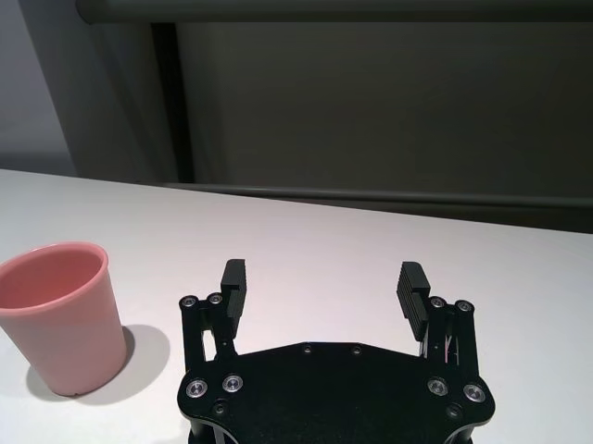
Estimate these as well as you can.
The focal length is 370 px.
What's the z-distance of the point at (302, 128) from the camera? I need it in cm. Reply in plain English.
90.3 cm or so.

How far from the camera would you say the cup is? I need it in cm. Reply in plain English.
Roughly 20.4 cm.

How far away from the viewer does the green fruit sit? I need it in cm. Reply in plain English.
There isn't a green fruit in this view.

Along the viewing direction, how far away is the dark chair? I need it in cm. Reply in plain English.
I can't see the dark chair here.

